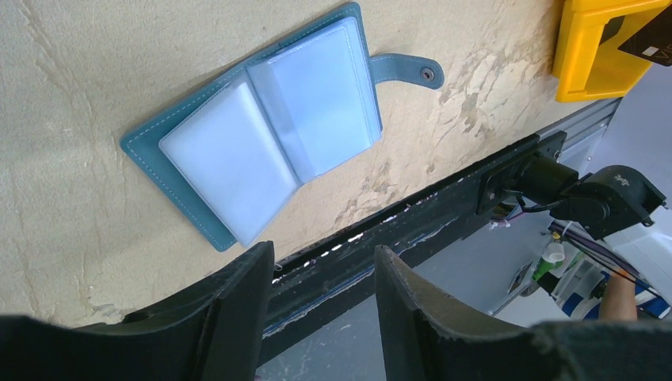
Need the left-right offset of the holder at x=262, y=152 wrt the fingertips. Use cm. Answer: It comes to 4.2cm left.
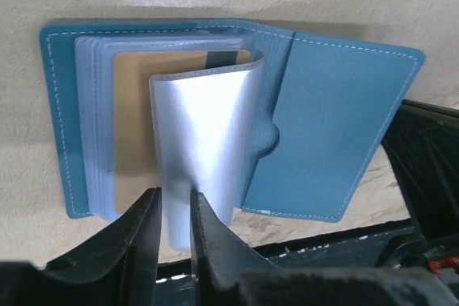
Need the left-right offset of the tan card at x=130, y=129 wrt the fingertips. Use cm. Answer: It comes to 1.8cm left.
